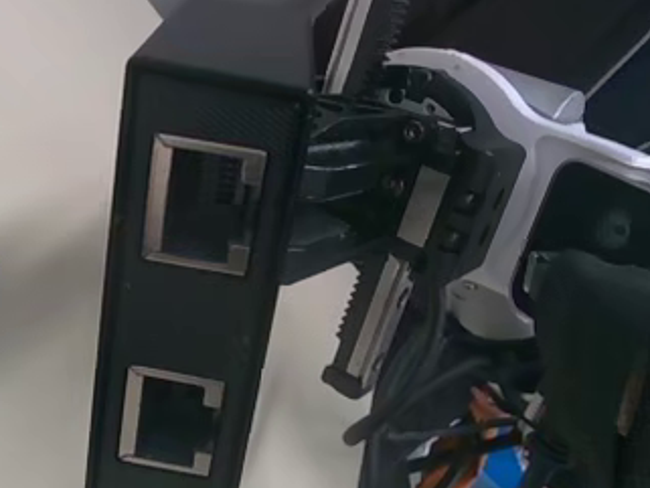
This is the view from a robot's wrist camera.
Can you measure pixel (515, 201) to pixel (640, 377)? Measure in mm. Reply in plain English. They're about 103 mm apart.
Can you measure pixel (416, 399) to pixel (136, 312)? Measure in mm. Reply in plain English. They're about 128 mm apart.
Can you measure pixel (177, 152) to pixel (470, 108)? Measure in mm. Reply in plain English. They're about 115 mm apart.
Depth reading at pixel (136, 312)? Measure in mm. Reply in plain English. Somewhere near 106 mm.
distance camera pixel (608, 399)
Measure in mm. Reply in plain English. It's about 90 mm away.
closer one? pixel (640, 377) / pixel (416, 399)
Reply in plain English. pixel (640, 377)
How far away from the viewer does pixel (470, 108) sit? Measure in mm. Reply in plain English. Depth: 196 mm.
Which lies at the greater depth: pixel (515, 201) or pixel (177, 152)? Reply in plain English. Pixel (515, 201) is further away.
